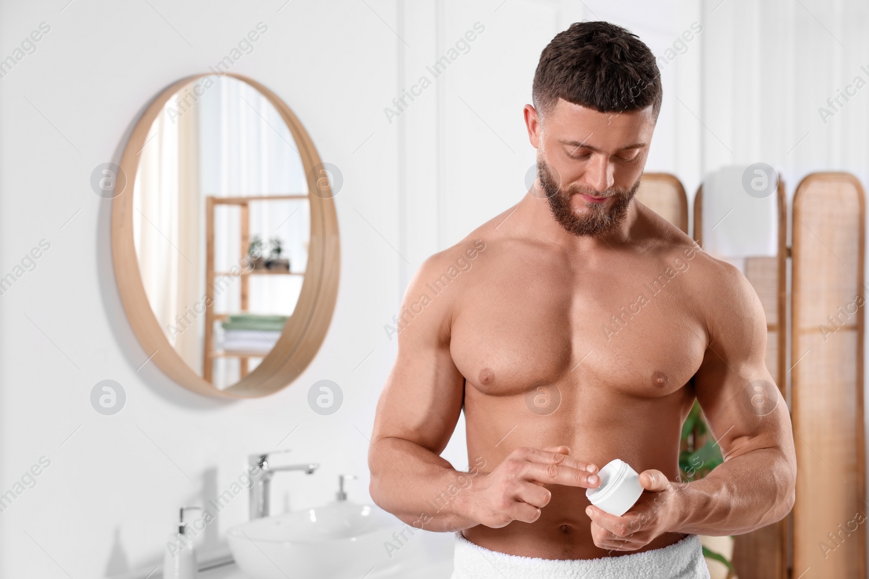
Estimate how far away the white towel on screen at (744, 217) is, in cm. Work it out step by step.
Edge pixels: (739, 164), (739, 258)
Actual size ~ 33.0 cm
Size in pixels = 258 - 164 = 94 px
Focal length ~ 760 px
Depth = focal length * actual size / size in pixels = 760 * 33.0 / 94 = 266.8 cm
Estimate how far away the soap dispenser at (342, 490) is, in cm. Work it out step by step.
Edge pixels: (346, 474), (343, 501)
Actual size ~ 7.0 cm
Size in pixels = sqrt((346 - 343)**2 + (501 - 474)**2) = 27 px
Depth = focal length * actual size / size in pixels = 760 * 7.0 / 27 = 197.0 cm
